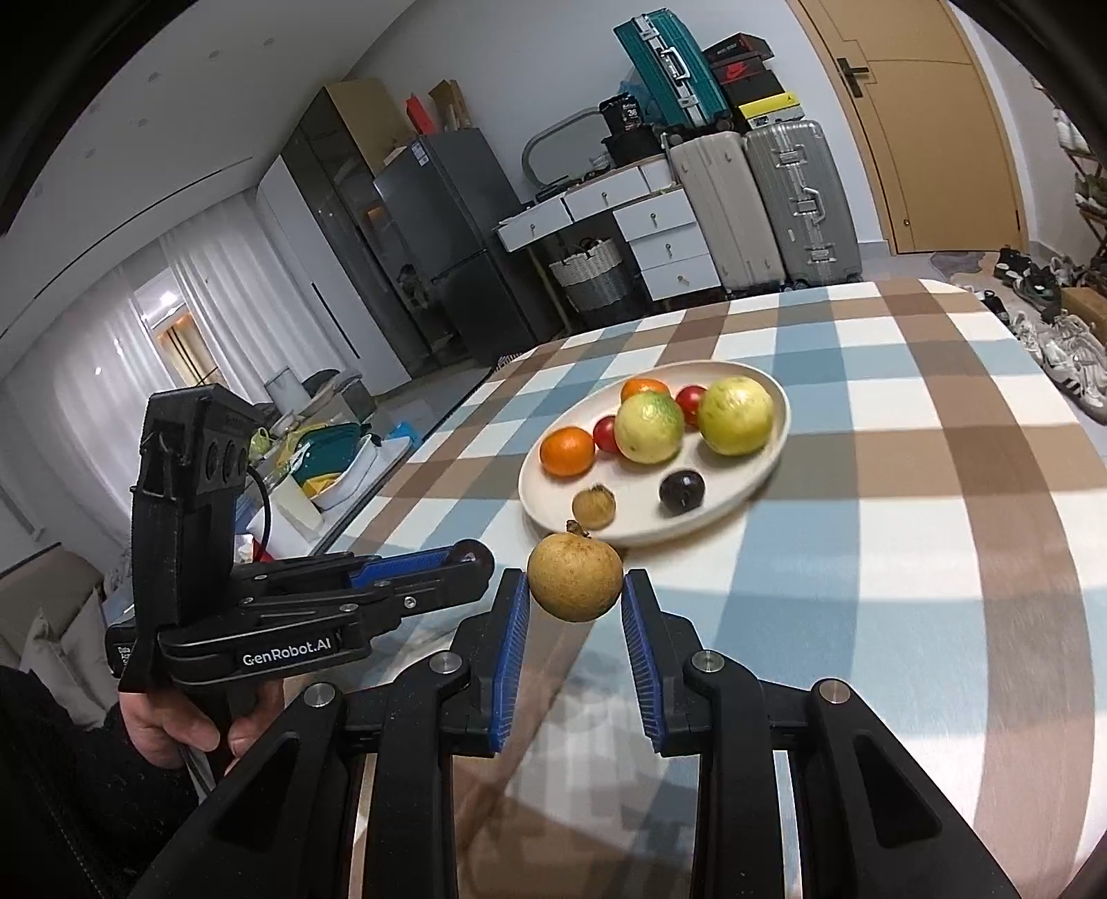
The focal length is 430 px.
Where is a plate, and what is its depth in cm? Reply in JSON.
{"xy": [636, 510], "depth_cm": 26.8}
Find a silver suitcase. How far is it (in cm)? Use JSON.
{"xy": [793, 167], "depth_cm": 112.2}
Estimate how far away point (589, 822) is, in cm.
13.1
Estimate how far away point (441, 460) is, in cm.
48.5
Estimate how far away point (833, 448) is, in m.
0.233
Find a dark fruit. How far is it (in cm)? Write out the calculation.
Location: (682, 491)
Opposite edges: (659, 492), (704, 492)
Size in pixels = 704 - 659 = 45 px
True size ≈ 2.6 cm
Depth = focal length × true size / size in pixels = 430 × 2.6 / 45 = 24.8 cm
